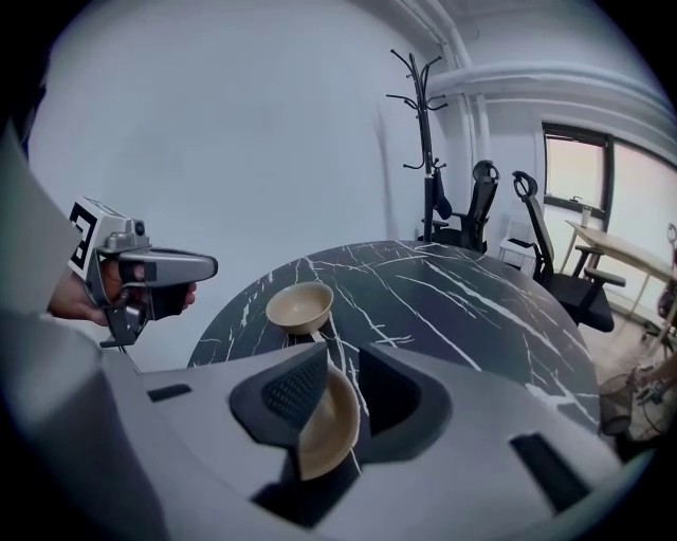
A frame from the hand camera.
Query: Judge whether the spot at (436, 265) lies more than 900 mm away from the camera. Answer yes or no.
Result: no
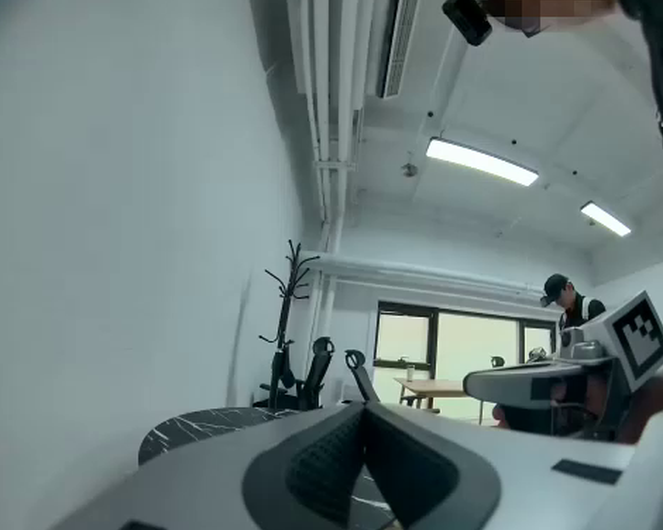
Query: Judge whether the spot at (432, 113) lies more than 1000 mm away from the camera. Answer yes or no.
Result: yes
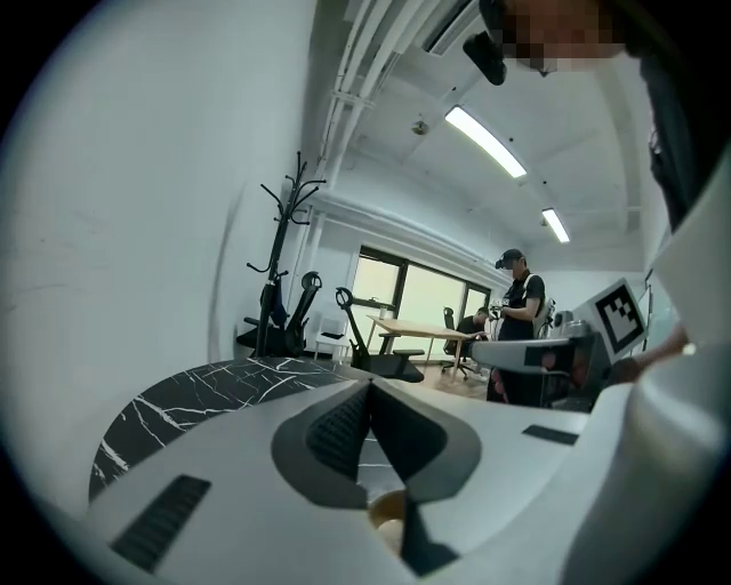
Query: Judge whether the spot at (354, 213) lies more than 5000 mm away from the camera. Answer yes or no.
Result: no
